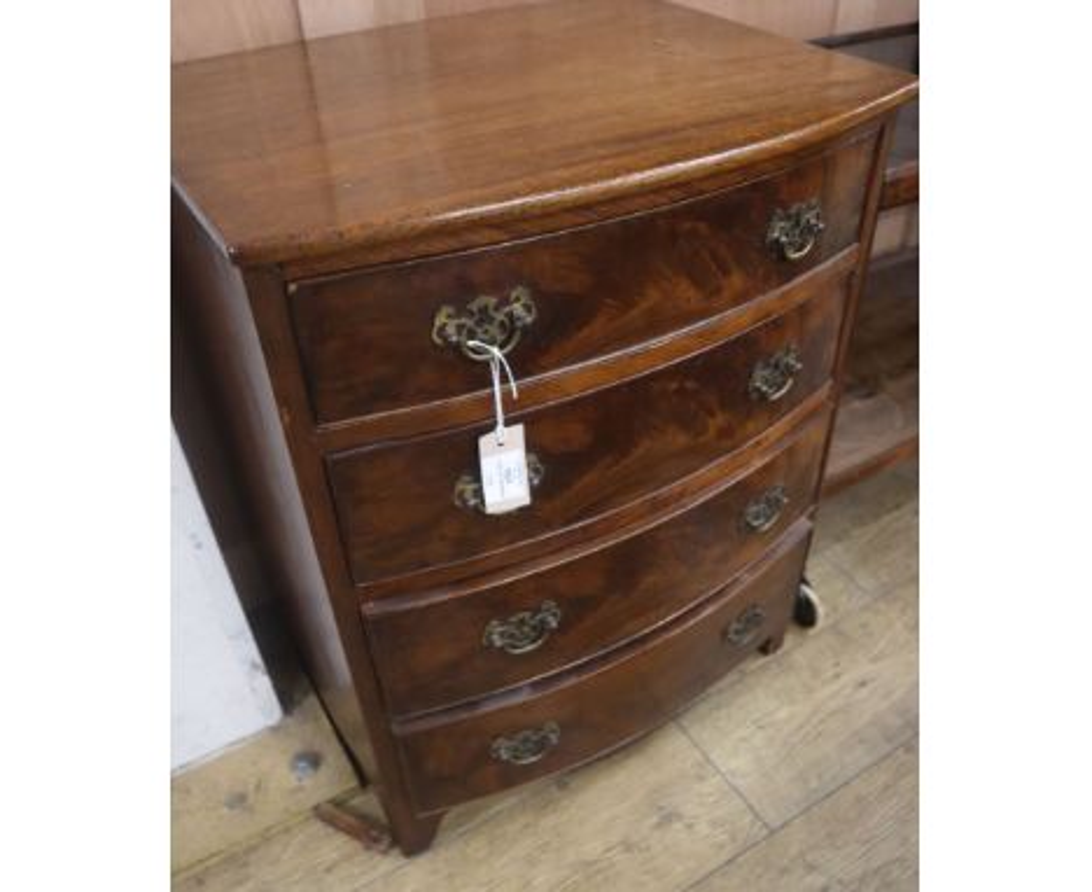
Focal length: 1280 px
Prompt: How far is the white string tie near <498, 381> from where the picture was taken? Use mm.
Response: 908

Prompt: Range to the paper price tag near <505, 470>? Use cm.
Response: 96.6

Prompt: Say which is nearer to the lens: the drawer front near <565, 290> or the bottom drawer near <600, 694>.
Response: drawer front

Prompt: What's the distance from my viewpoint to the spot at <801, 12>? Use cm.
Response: 147.2

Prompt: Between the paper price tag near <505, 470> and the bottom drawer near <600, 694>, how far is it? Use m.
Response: 0.335

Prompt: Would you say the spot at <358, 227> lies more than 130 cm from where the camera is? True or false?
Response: False

